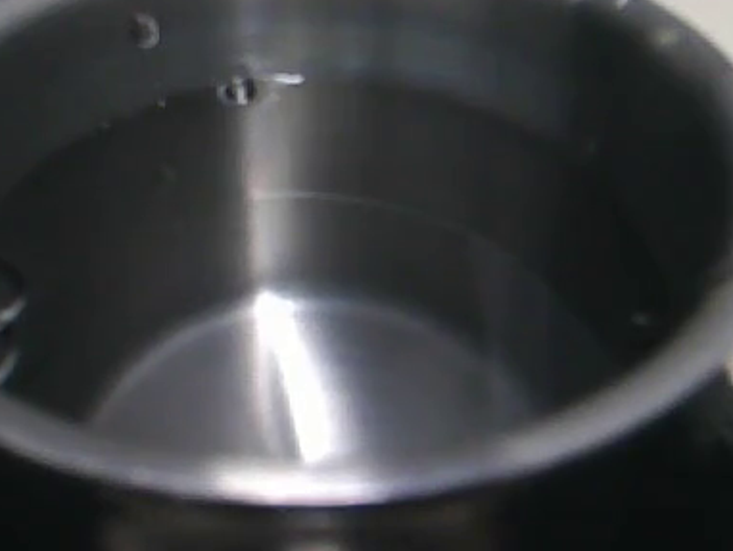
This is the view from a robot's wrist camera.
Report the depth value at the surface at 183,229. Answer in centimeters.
14.2 cm
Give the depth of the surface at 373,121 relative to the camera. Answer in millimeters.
138 mm
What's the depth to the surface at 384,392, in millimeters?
145 mm
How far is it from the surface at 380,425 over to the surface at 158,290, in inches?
1.5 in
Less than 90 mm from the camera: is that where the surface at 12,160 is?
no
